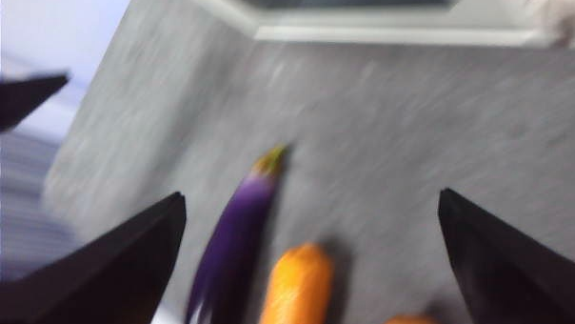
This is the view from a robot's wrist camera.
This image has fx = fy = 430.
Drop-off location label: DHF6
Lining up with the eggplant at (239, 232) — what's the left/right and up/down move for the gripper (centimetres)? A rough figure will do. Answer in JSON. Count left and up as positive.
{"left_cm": 7, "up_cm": -18}

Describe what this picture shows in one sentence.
A blurry close-up from a gripper camera shows a long purple object with a yellow-green tip and an orange object lying on a grey surface, with part of another orange object at the bottom edge and dark gripper fingers on either side.

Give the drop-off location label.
The drop-off location label is DHF6.

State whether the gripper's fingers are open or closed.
Open, spread apart.

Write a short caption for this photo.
Purple and orange objects on a grey surface, seen between a gripper's dark fingers.

